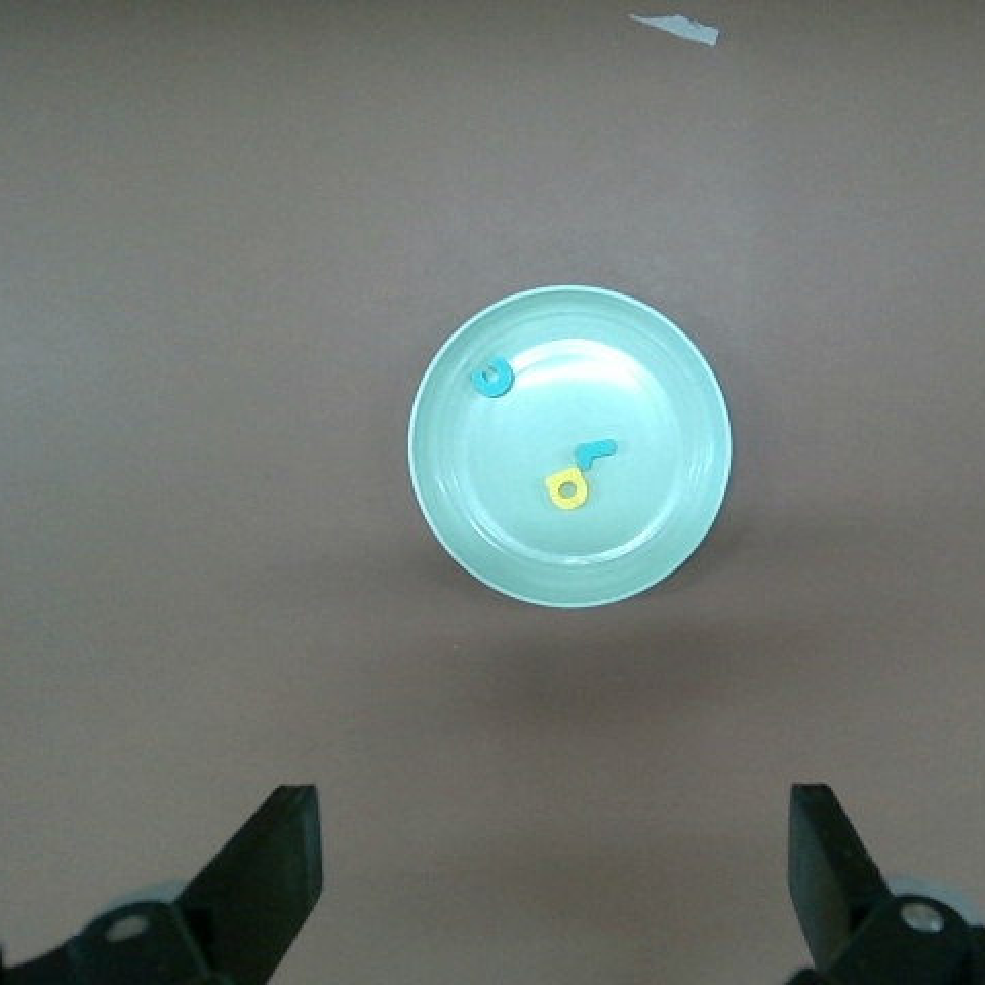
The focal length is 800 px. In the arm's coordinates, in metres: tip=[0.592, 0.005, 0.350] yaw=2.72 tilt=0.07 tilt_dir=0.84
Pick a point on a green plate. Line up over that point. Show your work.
Green plate: at (571, 450)
Where the gripper would land: (603, 512)
Error right in the image ≈ -0.020 m
Error up in the image ≈ 0.039 m
Image right, in the arm's axes = (cos(yaw), sin(yaw)) = (cos(2.72), sin(2.72)) = (-0.912, 0.409)
Image up, in the arm's axes = (-sin(yaw), cos(yaw)) = (-0.409, -0.912)
Move = error right · image right + error up · image up = -0.020 · (-0.912, 0.409) + 0.039 · (-0.409, -0.912) = (0.002, -0.044) m
Target = tip + move = (0.592, 0.005) + (0.002, -0.044) = (0.594, -0.039) m
Length of the move = √(0.002² + (-0.044)²) = 0.044 m
Lined up already (within 0.02 m)? 0.044 ≥ 0.02, so no
